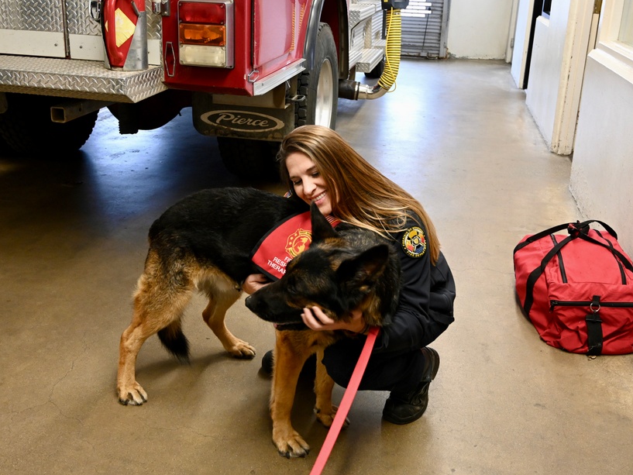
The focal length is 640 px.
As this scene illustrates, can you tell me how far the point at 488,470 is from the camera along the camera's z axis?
7.73 feet

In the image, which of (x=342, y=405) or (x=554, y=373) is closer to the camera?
(x=342, y=405)

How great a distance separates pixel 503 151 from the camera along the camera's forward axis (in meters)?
6.53

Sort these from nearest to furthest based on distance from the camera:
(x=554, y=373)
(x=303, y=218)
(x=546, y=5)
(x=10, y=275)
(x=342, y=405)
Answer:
(x=342, y=405) → (x=303, y=218) → (x=554, y=373) → (x=10, y=275) → (x=546, y=5)

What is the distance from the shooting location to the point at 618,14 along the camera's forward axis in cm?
481

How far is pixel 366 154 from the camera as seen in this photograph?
6220mm

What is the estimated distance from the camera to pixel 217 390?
9.10 feet

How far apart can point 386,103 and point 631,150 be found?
507 centimetres

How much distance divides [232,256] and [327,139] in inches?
22.7

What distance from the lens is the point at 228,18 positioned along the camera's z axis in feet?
10.7

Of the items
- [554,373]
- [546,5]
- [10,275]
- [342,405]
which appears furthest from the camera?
[546,5]

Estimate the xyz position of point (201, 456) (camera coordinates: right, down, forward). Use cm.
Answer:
(-42, 81, 238)

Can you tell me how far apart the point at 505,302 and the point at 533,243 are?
1.28ft

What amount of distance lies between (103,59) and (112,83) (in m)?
0.46

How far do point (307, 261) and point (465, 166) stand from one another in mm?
4322

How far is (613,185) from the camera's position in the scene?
4010 mm

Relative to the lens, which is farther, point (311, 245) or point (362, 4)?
point (362, 4)

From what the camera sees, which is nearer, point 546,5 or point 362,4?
point 362,4

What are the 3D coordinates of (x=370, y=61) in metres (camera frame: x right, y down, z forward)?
(0.62, -2.00, 7.24)

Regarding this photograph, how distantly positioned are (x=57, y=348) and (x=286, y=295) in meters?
1.58

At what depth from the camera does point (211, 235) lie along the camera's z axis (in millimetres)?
2475

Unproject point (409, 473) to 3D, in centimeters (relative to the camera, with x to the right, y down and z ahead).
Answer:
(34, 86, 234)

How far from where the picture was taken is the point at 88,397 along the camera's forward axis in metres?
2.69
